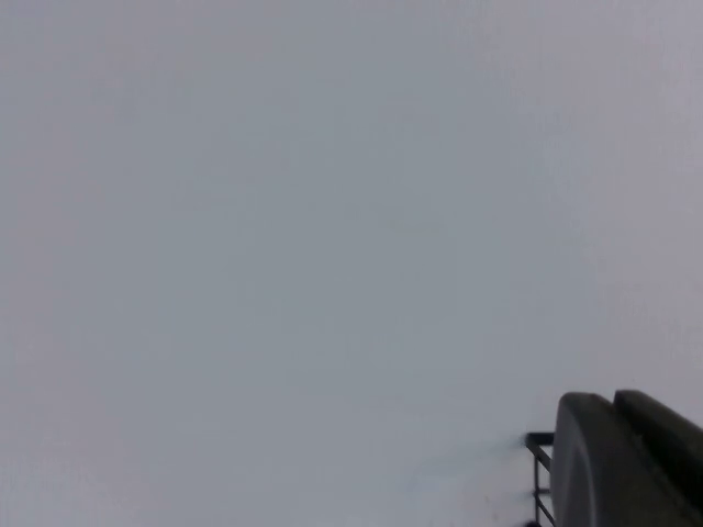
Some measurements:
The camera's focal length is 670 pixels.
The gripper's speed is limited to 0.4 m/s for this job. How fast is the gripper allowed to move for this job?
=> It may move at up to 0.4 m/s.
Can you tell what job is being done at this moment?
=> No, nothing in the photo makes a particular task clear.
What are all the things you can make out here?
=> I can see a plain pale surface, part of a black wire frame, and dark rounded shapes in the lower right corner that may be the gripper.
Which is closest to the camera between the spot at 129,124 and the rack near 538,462? Reply in plain English.
=> The spot at 129,124 is in front.
Depth to the spot at 259,88, please. Measure in centimetres. Reply in plain English.
=> I'd say 56.0 cm.
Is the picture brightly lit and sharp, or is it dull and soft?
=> It is rather dull and soft, with dim, greyish light.
